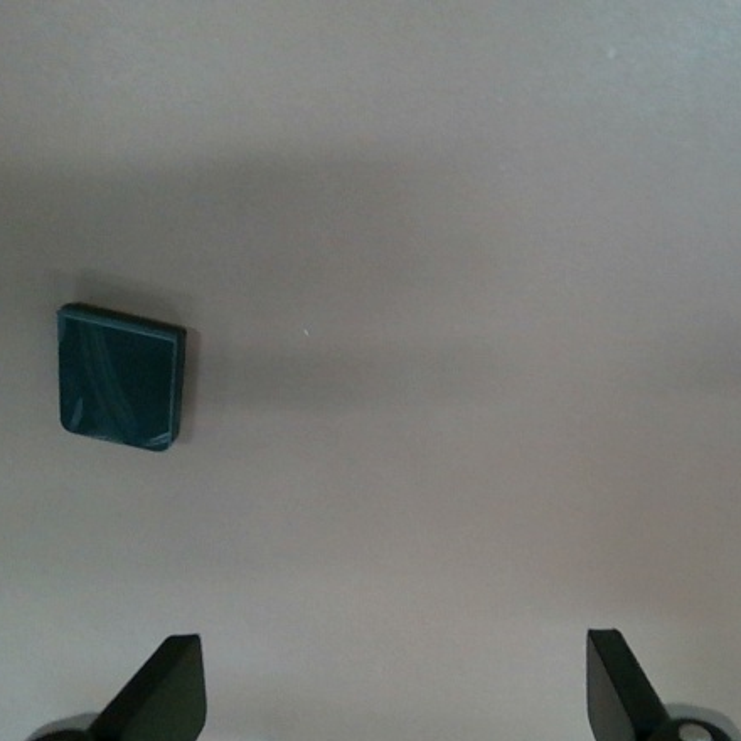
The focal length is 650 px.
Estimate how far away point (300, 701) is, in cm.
53.0
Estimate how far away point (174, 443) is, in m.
0.43
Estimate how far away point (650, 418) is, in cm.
40.4
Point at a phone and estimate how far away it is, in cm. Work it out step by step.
Position in the image: (123, 376)
Endpoints: (57, 371), (183, 383)
Span in pixels = sqrt((183 - 57)^2 + (383 - 371)^2) = 127 px
Actual span: about 7.7 cm
Distance = focal length * actual span / span in pixels = 650 * 7.7 / 127 = 39.4 cm
